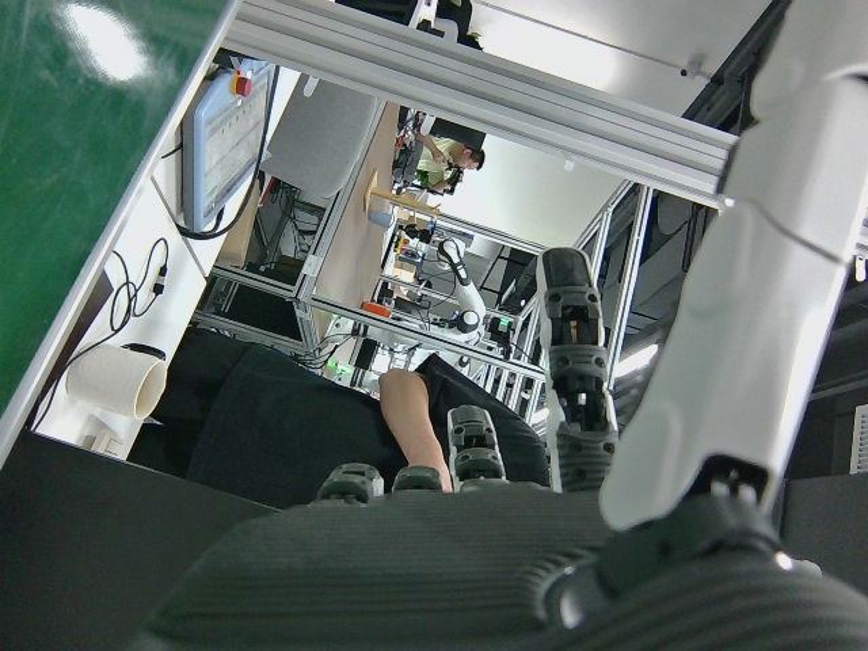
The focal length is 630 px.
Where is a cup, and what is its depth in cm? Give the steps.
Pixel: (122, 380)
Endpoints: (108, 409), (124, 347)
Size in the image = sqrt((124 - 108)^2 + (409 - 347)^2) = 64 px
Real size: about 8.5 cm
Distance = focal length * real size / size in the image = 630 * 8.5 / 64 = 83.7 cm
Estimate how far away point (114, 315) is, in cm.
87.2
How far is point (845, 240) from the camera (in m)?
0.082
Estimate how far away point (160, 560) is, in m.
0.535
